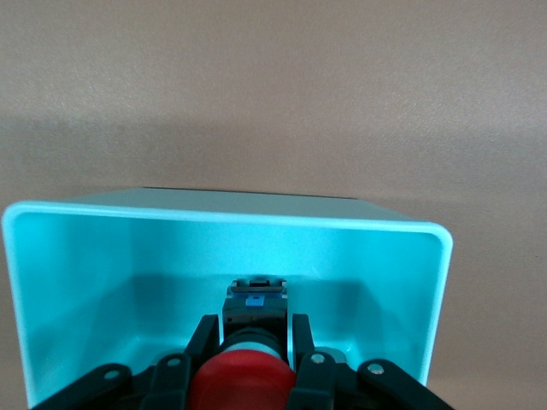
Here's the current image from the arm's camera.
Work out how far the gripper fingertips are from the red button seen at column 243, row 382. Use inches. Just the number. 2.2
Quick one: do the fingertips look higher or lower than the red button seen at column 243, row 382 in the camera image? higher
